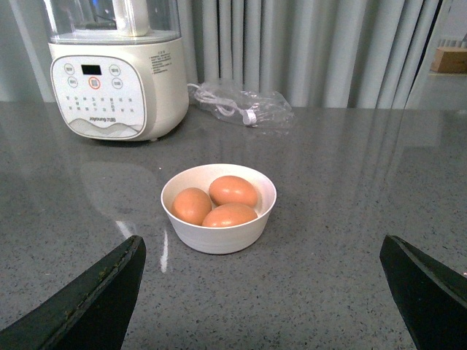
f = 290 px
Should the jaws be shifted right to match up with the white bowl at (219, 238)?
nope

Going 20 centimeters along the direction the fingers point: short of the white bowl at (219, 238) still?
nope

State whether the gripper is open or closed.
The gripper is open, with its two dark fingers spread wide apart.

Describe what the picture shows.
A white bowl holding three brown eggs sits on a dark gray speckled surface between two dark gripper fingers, with a white kitchen appliance and a clear plastic bag behind it.

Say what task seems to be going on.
The open gripper appears to be approaching the bowl of eggs, perhaps to pick up an egg or the bowl.

